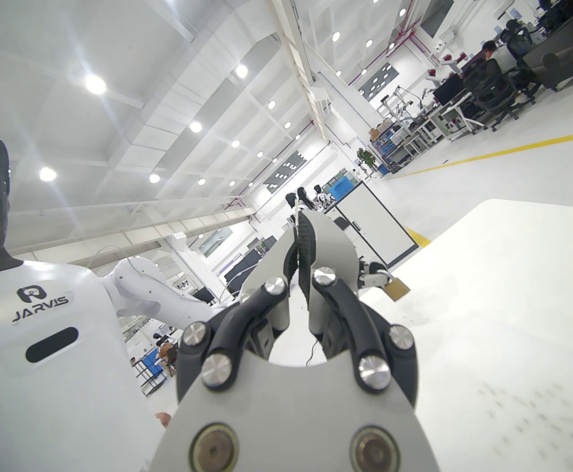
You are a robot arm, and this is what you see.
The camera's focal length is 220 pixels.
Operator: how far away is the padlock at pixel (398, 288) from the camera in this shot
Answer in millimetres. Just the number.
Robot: 406
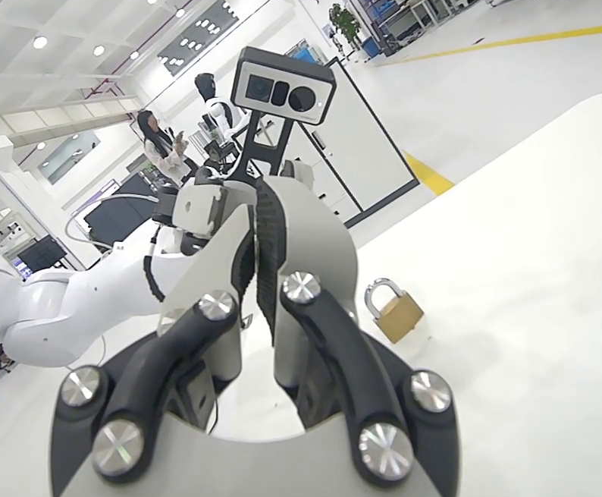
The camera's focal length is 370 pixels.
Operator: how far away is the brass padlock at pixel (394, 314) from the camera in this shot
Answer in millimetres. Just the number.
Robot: 385
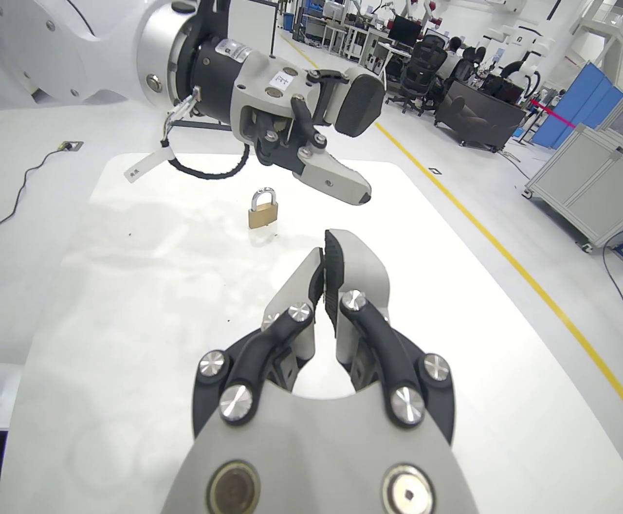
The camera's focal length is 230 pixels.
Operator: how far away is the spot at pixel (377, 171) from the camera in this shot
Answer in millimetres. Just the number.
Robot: 541
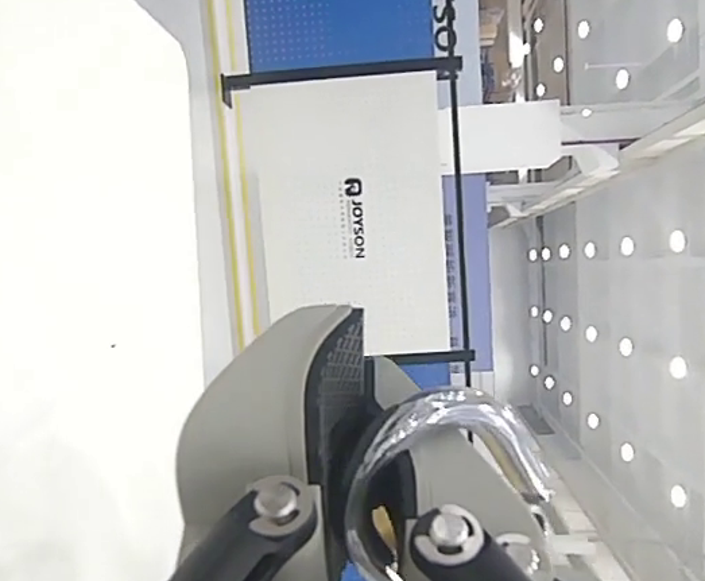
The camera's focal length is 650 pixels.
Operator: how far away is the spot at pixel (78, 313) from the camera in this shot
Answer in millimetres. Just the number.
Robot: 508
